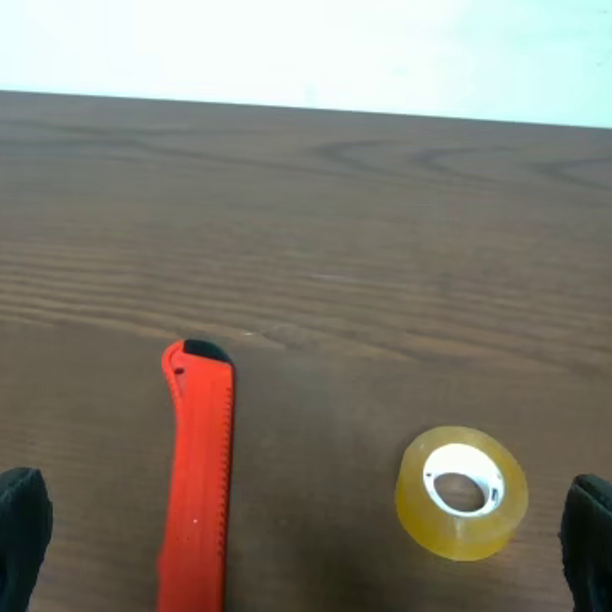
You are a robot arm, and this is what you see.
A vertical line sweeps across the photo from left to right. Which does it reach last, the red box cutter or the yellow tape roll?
the yellow tape roll
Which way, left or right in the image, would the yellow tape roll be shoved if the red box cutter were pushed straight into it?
right
